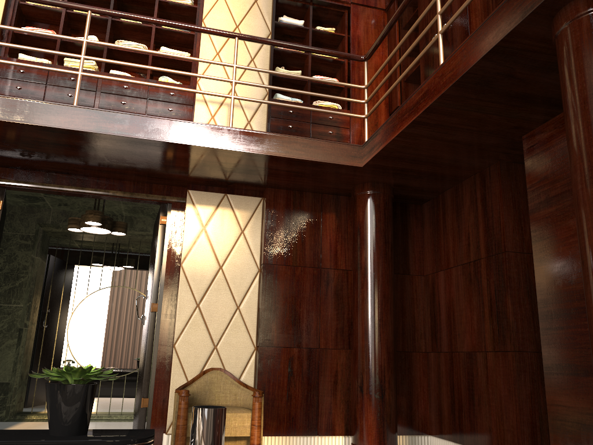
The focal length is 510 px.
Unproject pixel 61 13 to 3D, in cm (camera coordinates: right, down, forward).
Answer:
(-194, -173, 424)

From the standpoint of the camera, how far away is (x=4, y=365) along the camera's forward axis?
15.6ft

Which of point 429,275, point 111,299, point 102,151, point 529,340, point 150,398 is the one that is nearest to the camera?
point 529,340

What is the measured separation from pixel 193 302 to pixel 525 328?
2.25 metres

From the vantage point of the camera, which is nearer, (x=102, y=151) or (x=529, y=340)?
(x=529, y=340)

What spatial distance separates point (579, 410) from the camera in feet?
7.12

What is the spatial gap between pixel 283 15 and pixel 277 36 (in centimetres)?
27

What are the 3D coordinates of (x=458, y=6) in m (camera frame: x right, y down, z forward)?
(1.17, -1.56, 3.71)

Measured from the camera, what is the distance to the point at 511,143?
10.2 feet

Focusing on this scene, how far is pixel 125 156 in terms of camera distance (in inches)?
138

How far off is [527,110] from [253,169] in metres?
1.82

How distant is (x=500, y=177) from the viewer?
336 centimetres

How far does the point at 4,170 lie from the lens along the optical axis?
3.79 m

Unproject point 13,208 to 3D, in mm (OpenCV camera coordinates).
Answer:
(-2819, -141, 5108)

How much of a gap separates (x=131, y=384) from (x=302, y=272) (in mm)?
2547

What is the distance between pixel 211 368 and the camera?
3606mm

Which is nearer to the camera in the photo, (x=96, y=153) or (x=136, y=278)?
(x=96, y=153)

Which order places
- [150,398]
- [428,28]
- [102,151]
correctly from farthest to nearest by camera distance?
[150,398]
[102,151]
[428,28]

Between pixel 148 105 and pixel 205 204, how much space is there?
0.94 m

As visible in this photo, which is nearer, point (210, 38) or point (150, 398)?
point (150, 398)

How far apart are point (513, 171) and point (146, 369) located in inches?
115

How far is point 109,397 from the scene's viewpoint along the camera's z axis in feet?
17.1

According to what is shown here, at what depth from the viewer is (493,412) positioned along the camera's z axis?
3203 millimetres
